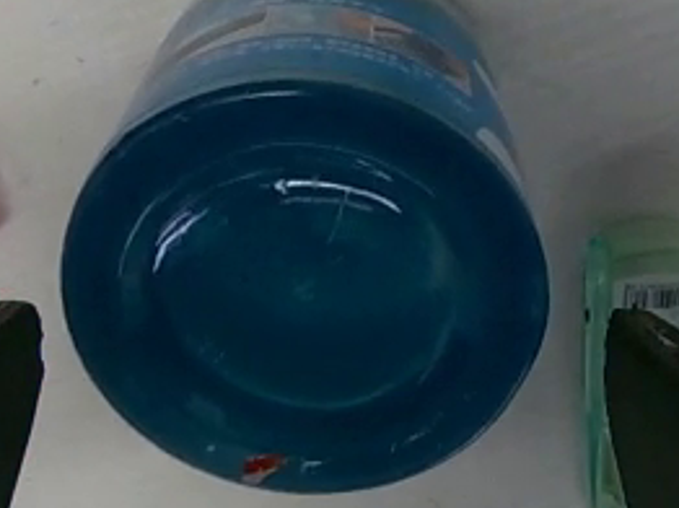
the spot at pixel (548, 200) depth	20.2 cm
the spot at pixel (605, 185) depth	20.0 cm
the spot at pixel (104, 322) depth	13.7 cm
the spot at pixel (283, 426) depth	14.5 cm
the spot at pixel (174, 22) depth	18.5 cm
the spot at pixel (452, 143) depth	12.4 cm
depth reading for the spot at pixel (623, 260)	19.7 cm
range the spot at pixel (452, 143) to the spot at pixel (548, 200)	8.3 cm
